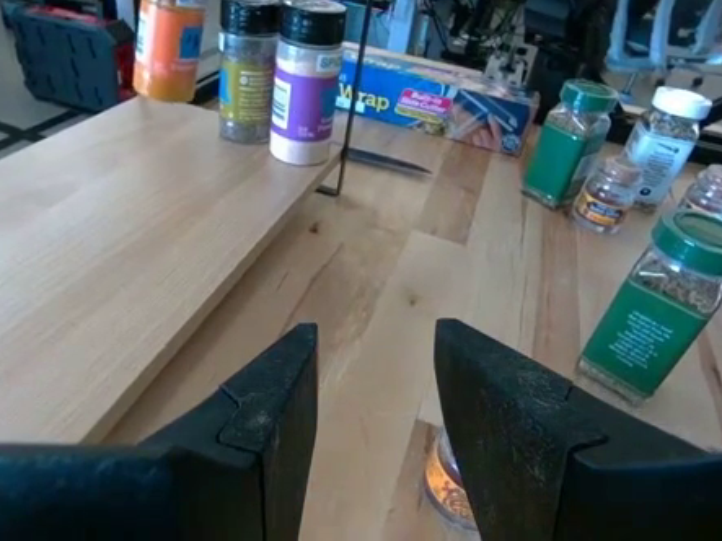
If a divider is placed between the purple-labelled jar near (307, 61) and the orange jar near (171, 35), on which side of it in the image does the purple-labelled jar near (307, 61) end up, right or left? right
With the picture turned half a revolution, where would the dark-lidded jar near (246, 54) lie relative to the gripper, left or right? right
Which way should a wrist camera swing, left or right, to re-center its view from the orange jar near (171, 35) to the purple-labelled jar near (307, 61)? right
